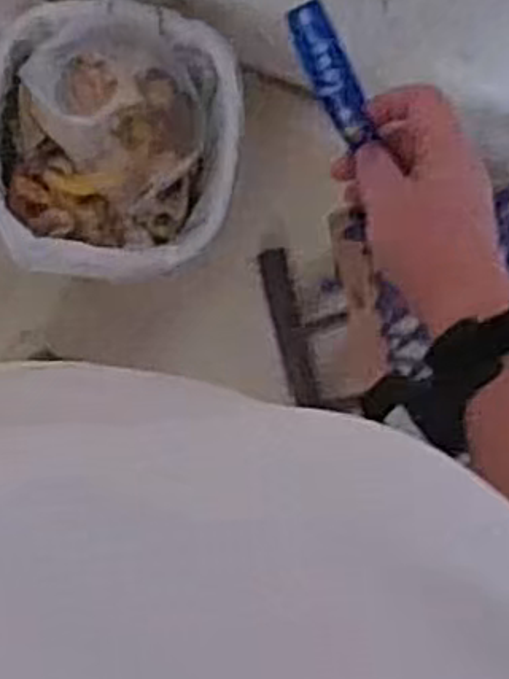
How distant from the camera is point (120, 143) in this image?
43.87 inches

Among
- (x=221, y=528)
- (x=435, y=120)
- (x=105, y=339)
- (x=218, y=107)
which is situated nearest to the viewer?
(x=221, y=528)

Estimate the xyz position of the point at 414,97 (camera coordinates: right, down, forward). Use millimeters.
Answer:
(81, -123, 564)

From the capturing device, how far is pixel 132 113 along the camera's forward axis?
1111 mm

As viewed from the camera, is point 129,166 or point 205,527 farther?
point 129,166

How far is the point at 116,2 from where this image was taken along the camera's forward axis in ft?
3.502

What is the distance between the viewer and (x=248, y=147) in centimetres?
128.6

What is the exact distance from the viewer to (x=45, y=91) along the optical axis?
1.027m

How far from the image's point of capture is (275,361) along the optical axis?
1.359m

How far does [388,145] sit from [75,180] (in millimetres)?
604

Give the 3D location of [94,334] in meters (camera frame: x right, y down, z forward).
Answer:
(-0.194, -0.006, 1.249)

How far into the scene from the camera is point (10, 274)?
129.3 centimetres

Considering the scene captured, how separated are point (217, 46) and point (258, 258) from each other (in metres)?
0.316

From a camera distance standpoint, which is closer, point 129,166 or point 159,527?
point 159,527

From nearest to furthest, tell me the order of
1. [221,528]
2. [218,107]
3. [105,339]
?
[221,528] < [218,107] < [105,339]

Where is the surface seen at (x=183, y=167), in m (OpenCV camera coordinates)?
(-0.077, -0.183, 1.134)

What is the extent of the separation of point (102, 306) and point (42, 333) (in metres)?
0.080

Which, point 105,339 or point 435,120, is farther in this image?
point 105,339

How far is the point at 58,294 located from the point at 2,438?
983mm

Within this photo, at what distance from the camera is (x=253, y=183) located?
1.310m

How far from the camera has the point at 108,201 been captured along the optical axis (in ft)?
3.706

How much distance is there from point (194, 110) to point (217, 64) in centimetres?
5.4

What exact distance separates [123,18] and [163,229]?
0.217m
